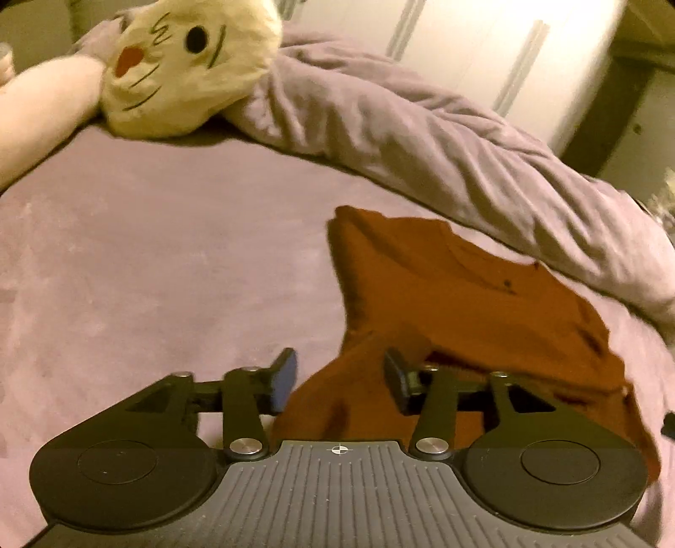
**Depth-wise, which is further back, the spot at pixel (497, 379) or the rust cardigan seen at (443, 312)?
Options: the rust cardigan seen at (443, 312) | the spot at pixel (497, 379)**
the rust cardigan seen at (443, 312)

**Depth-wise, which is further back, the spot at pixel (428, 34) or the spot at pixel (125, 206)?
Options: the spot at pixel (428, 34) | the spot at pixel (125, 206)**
the spot at pixel (428, 34)

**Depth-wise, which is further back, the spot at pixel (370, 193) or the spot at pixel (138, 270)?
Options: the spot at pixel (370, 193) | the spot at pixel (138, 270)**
the spot at pixel (370, 193)

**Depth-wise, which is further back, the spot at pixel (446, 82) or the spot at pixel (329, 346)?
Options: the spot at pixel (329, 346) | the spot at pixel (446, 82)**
the spot at pixel (446, 82)

